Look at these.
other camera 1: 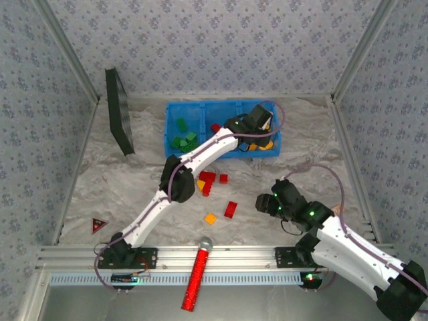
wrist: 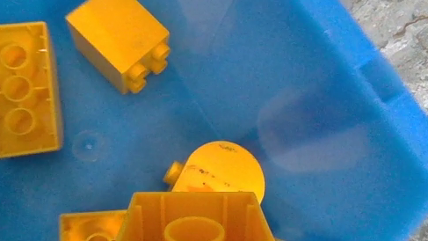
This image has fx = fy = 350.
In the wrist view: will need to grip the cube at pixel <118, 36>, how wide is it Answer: About 5 centimetres
